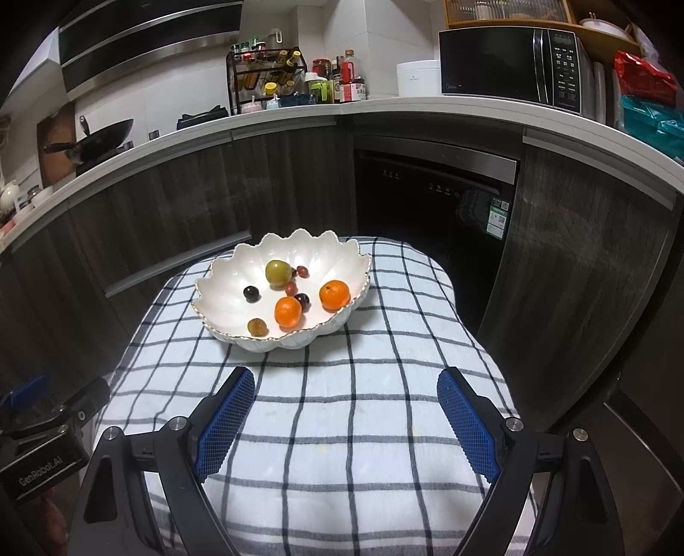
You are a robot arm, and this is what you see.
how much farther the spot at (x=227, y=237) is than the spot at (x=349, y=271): 14.0 inches
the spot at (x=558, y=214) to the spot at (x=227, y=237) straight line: 35.3 inches
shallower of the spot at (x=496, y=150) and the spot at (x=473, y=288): the spot at (x=496, y=150)
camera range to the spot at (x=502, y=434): 2.5 inches
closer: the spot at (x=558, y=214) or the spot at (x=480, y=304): the spot at (x=558, y=214)
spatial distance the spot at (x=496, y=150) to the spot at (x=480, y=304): 14.8 inches
